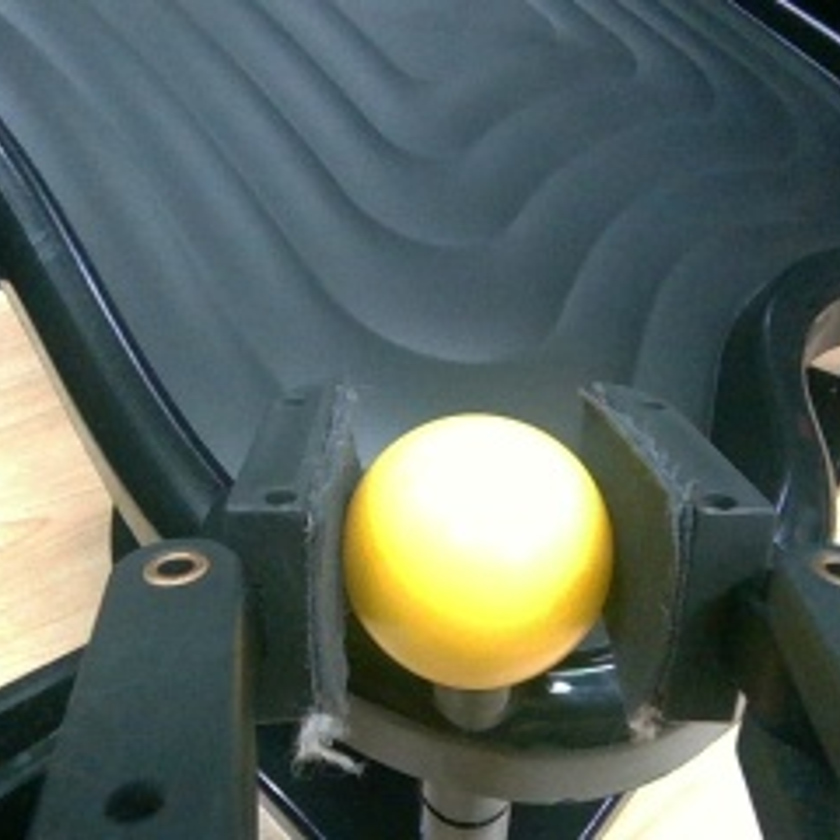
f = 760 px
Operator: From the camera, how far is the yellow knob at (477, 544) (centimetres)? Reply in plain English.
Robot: The yellow knob at (477, 544) sits about 7.8 centimetres away.
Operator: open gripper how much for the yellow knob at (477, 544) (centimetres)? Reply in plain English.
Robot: 3.1 centimetres or so.
